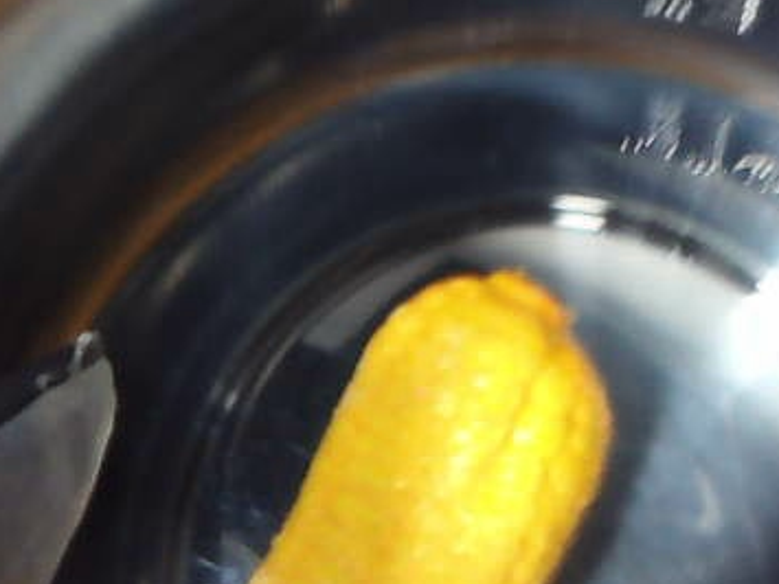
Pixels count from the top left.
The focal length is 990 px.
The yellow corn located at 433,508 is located 2 cm from the end effector's fingertips.
